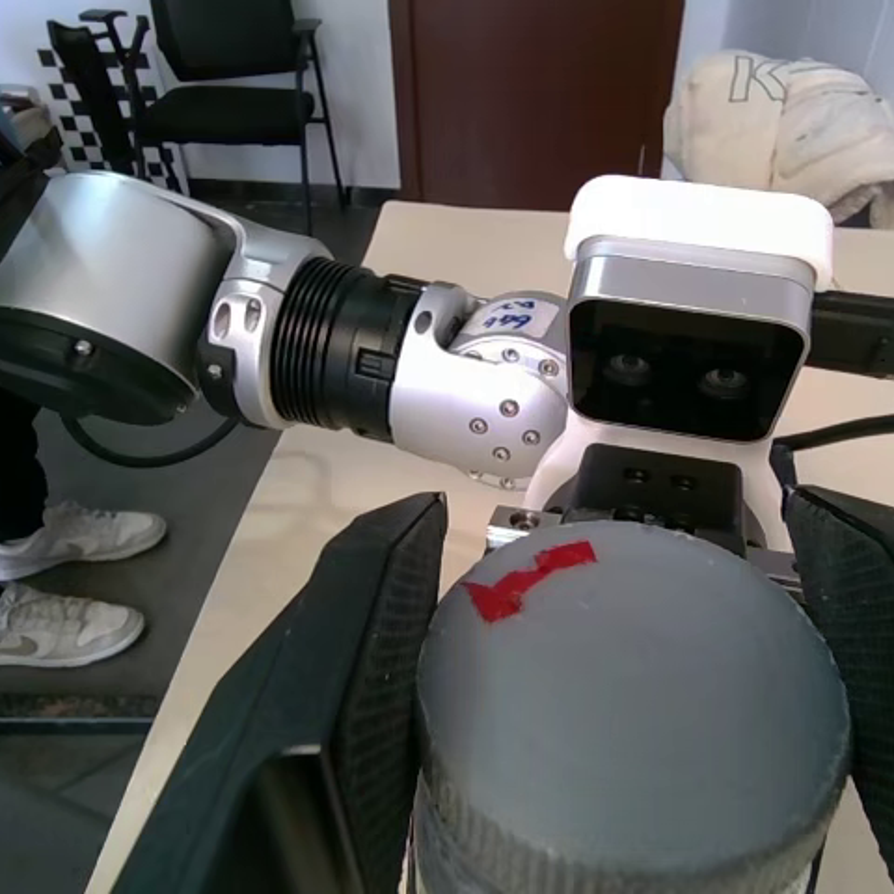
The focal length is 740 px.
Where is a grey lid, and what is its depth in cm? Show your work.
Pixel: (645, 727)
Edges: (421, 706), (846, 706)
Apparent size = 846 - 421 = 425 px
Actual size: about 4.4 cm
Depth = focal length * actual size / apparent size = 740 * 4.4 / 425 = 7.7 cm
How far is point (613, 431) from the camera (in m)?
0.164
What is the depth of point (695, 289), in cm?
12.3
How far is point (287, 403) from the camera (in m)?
0.229
